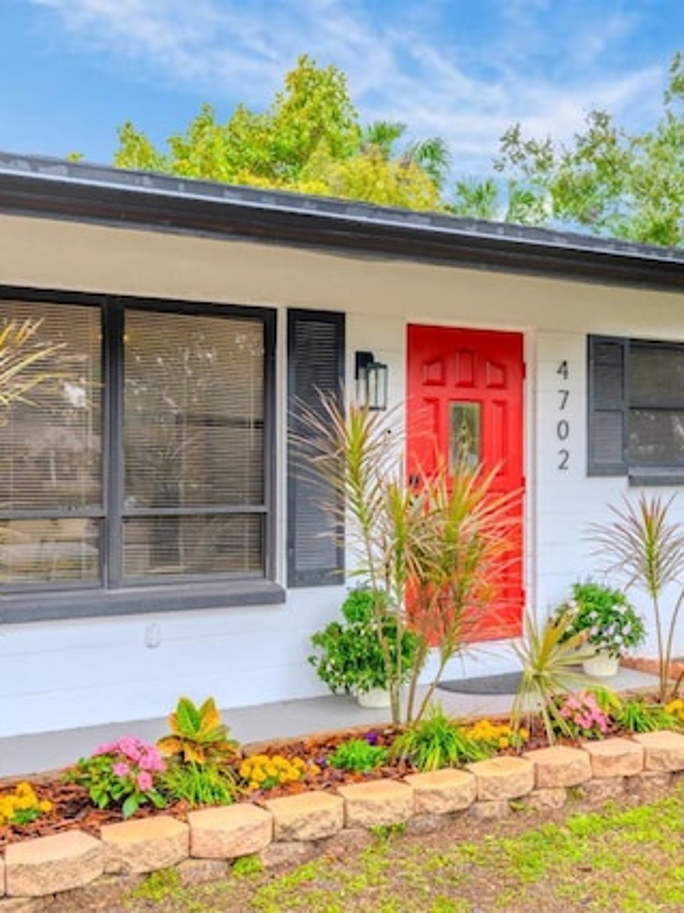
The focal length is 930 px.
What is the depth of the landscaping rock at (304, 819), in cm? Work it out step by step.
Endpoints: (272, 822), (344, 809)
True span: about 25.1 cm
Span in pixels = sqrt((344 - 272)^2 + (822 - 809)^2) = 73 px
Distance from the camera = focal length * true span / span in pixels = 930 * 25.1 / 73 = 319.8 cm
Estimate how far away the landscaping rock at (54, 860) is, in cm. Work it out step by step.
Endpoints: (5, 875), (104, 853)
True span: about 30.5 cm
Span in pixels = sqrt((104 - 5)^2 + (875 - 853)^2) = 101 px
Distance from the camera = focal length * true span / span in pixels = 930 * 30.5 / 101 = 280.8 cm
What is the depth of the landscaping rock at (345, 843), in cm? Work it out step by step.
Endpoints: (319, 853), (371, 835)
True span: about 19.3 cm
Span in pixels = sqrt((371 - 319)^2 + (853 - 835)^2) = 55 px
Distance from the camera = focal length * true span / span in pixels = 930 * 19.3 / 55 = 326.3 cm
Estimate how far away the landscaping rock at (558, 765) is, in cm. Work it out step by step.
Endpoints: (524, 757), (589, 757)
True span: about 26.0 cm
Span in pixels = 589 - 524 = 65 px
Distance from the camera = focal length * true span / span in pixels = 930 * 26.0 / 65 = 372.0 cm
